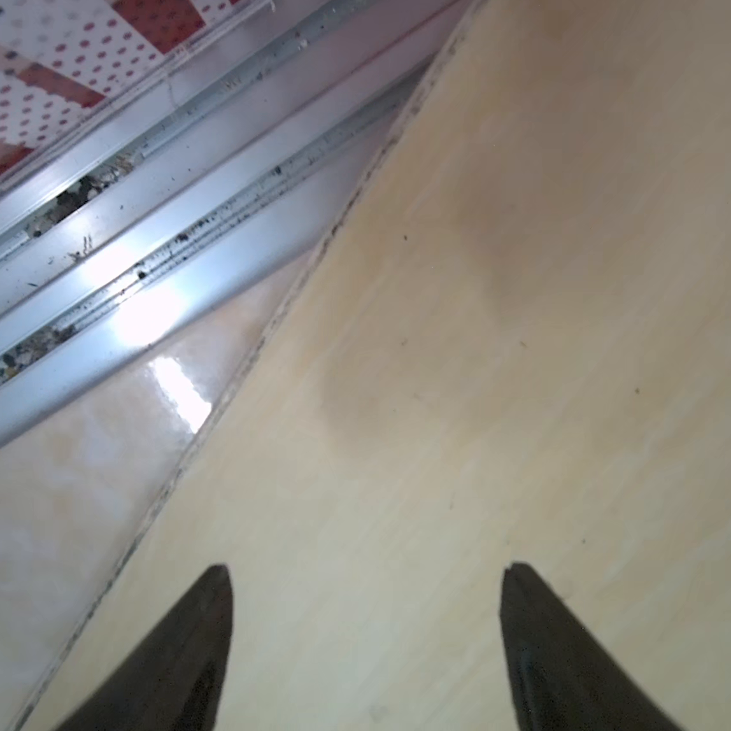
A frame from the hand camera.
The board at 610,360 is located 0.114 meters from the end effector's fingertips.
